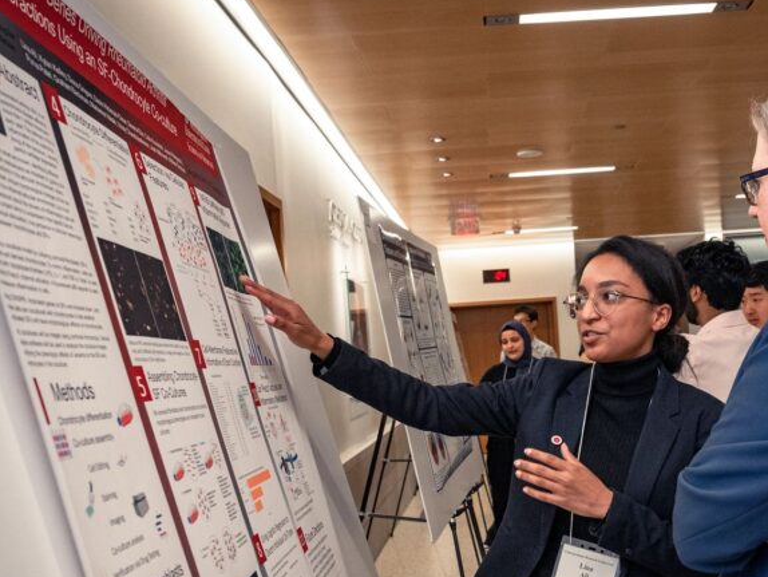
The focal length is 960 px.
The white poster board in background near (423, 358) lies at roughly 2.70 m from the camera.
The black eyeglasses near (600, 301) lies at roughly 1.65 m from the camera.
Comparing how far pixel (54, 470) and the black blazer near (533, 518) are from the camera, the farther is the black blazer near (533, 518).
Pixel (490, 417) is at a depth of 1.79 m.
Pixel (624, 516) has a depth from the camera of 1.51 m.
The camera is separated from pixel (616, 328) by 1.64 m.
